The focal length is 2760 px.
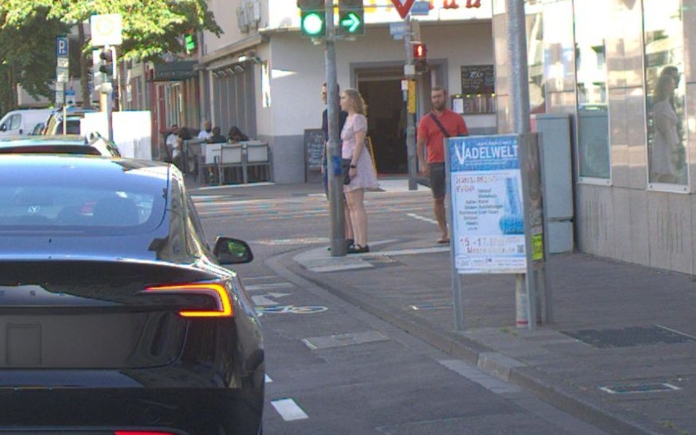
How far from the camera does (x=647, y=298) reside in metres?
20.9

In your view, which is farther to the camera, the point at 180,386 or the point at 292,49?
the point at 292,49

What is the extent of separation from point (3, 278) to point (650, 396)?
195 inches

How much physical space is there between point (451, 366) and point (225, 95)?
6069 centimetres

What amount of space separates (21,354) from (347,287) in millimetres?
14484

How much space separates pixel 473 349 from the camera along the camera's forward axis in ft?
57.0

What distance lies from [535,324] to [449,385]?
3.22 m

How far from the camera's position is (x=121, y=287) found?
10.2 metres

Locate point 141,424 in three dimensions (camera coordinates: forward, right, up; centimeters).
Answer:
(1008, -76, -75)

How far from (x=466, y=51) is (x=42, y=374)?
48326 millimetres

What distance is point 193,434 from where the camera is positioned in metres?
10.0

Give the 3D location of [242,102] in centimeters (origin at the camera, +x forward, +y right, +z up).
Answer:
(7404, -282, 305)

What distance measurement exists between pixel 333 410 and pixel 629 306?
17.2ft

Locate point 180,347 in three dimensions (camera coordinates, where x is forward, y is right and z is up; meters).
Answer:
(10.17, -0.62, -0.48)

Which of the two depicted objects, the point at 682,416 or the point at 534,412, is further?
the point at 534,412

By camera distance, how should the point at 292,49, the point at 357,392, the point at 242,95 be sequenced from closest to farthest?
1. the point at 357,392
2. the point at 292,49
3. the point at 242,95

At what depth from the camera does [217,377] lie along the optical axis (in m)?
10.2

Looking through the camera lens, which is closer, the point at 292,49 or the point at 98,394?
the point at 98,394

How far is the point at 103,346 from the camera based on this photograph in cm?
1013

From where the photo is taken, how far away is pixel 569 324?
18.4 meters

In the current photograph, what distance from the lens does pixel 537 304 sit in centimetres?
2082

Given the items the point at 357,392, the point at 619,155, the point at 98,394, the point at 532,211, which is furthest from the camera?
the point at 619,155

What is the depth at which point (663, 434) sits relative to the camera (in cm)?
1255
